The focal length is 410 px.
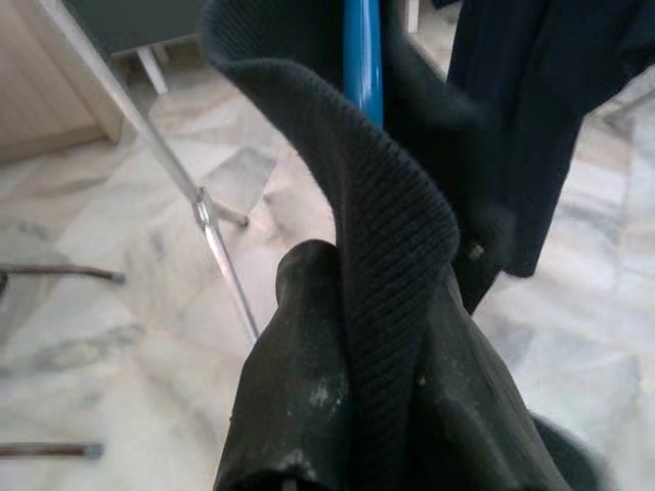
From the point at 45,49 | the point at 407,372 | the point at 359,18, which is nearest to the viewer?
the point at 407,372

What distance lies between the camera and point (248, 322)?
733 mm

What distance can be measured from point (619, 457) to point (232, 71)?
0.859 meters

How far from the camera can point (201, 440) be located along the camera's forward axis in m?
0.755

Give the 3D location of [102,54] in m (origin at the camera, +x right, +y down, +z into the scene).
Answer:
(-0.240, -0.208, 0.430)

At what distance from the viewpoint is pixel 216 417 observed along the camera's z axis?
0.774 metres

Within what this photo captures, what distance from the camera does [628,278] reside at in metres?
0.852

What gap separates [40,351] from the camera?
2.947 ft

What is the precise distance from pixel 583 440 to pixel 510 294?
0.289 m

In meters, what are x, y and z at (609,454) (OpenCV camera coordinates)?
(0.462, 0.336, 0.678)

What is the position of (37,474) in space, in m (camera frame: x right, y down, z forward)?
(-0.545, 0.416, 0.765)

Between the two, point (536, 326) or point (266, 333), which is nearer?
point (266, 333)

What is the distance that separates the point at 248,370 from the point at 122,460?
2.837 feet

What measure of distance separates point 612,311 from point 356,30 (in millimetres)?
929

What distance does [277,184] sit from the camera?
114.3 cm

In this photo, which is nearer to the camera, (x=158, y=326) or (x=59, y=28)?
(x=59, y=28)

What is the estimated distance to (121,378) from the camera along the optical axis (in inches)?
33.08

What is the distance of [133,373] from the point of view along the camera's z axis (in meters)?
0.843

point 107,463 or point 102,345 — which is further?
point 102,345

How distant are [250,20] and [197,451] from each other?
0.809 meters

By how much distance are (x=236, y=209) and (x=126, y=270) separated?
31.3cm

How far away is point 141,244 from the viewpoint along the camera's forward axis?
1053mm

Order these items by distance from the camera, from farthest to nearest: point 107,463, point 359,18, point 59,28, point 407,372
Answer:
point 107,463, point 59,28, point 359,18, point 407,372
